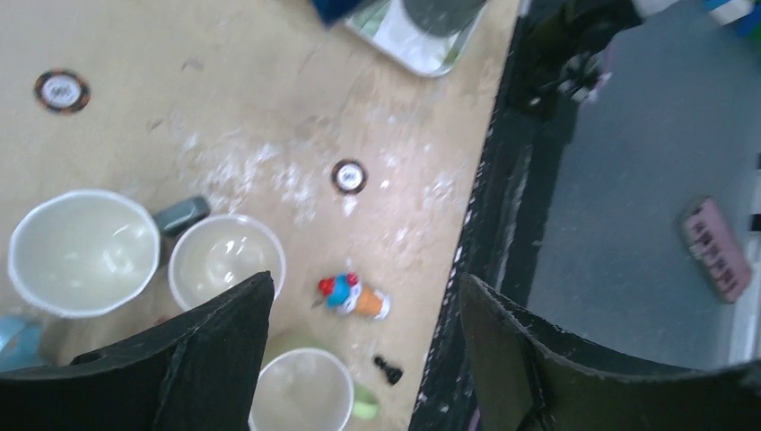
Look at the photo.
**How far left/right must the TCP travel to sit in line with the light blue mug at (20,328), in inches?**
9.1 inches left.

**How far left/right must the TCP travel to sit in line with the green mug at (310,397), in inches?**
2.6 inches left.

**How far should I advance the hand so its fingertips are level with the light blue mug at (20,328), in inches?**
1.3 inches.

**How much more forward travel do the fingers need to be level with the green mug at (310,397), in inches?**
1.5 inches.

